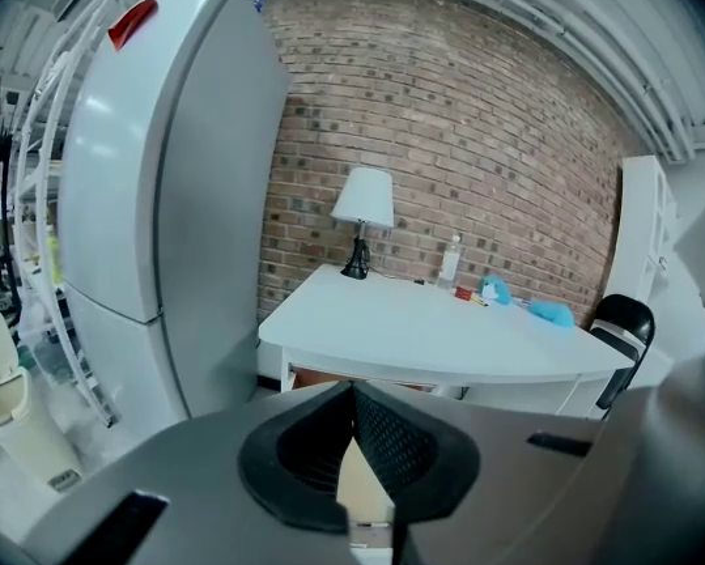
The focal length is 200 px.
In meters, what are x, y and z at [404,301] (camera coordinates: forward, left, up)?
(0.551, -0.149, -0.054)

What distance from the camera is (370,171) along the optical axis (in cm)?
58.2

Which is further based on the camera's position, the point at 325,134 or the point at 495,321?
the point at 325,134

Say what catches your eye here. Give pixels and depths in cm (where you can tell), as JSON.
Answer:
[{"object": "table lamp", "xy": [362, 212], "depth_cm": 57.1}, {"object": "small clear bottle", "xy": [453, 259]}]

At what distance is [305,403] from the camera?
7.3 centimetres

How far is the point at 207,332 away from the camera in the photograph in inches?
19.45

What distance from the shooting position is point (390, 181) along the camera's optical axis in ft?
2.023

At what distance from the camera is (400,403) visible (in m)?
0.073

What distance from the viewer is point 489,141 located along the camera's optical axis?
672 mm

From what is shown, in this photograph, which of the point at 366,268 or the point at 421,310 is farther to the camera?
the point at 366,268

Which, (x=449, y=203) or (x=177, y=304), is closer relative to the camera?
(x=177, y=304)

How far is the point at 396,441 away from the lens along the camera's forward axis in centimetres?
6.4

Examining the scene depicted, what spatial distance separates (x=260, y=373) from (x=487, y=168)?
1505 millimetres

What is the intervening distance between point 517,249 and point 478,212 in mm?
287

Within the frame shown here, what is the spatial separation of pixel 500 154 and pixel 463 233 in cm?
42.1

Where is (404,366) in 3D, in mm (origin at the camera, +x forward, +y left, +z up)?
(274, -77, -124)

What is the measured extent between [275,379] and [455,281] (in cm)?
104.1

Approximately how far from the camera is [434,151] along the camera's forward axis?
70.2 cm
